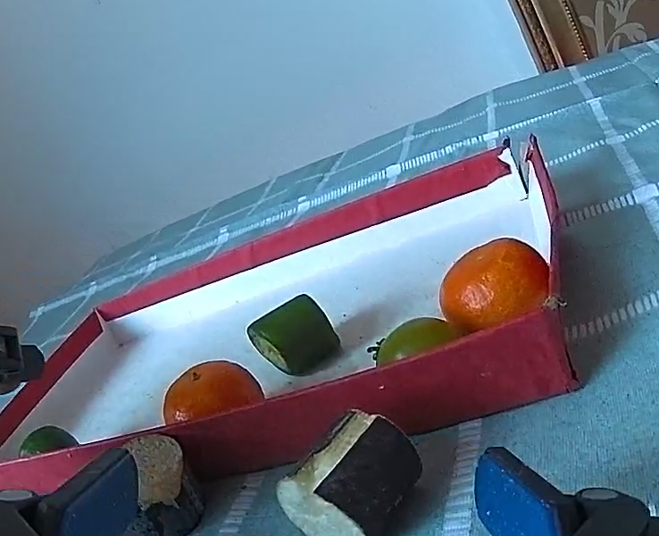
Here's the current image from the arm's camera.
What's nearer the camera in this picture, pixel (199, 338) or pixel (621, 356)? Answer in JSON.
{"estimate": "pixel (621, 356)"}
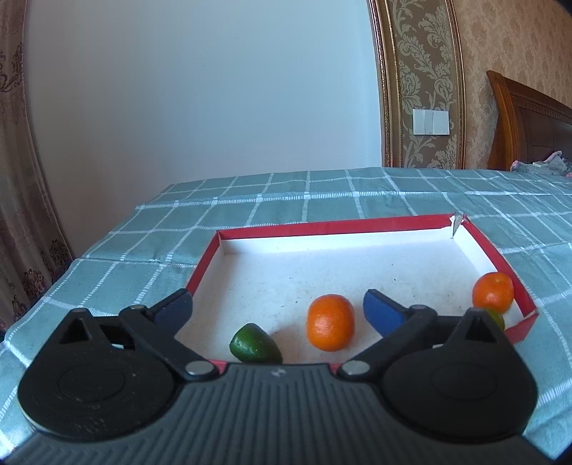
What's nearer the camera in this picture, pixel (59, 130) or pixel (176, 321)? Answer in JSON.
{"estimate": "pixel (176, 321)"}
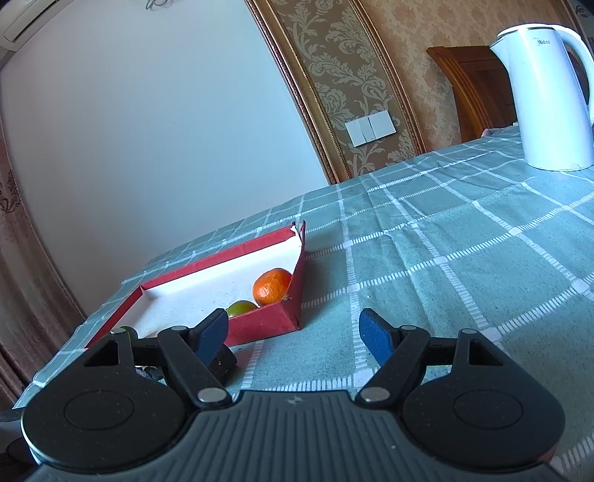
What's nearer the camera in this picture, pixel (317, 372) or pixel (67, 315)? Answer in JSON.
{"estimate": "pixel (317, 372)"}
